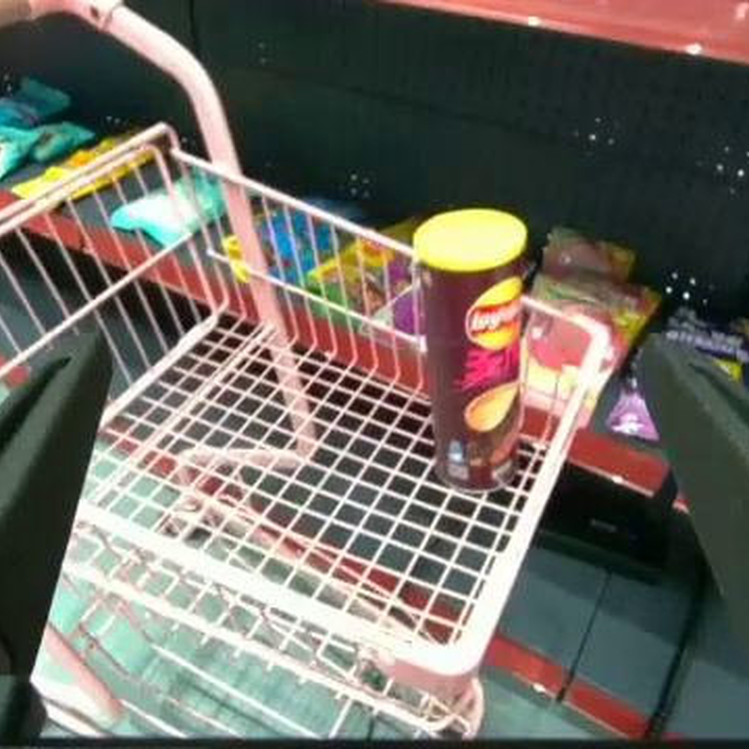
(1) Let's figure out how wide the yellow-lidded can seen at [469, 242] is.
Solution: It's about 6.0 centimeters across.
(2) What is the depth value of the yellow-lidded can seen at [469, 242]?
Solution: Approximately 42.0 centimeters.
